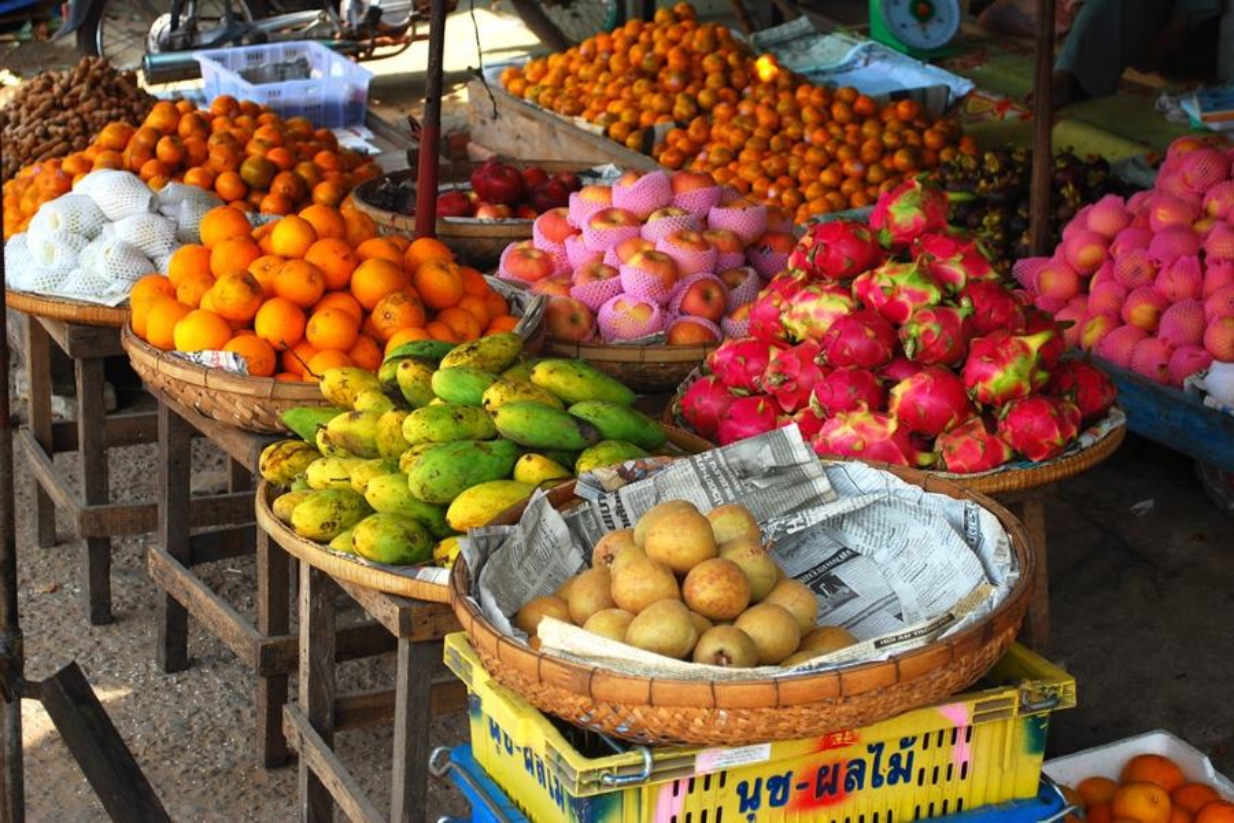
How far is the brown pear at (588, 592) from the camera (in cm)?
185.5
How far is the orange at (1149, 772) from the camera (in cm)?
247.9
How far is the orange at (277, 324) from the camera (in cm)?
281.8
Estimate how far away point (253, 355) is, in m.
2.78
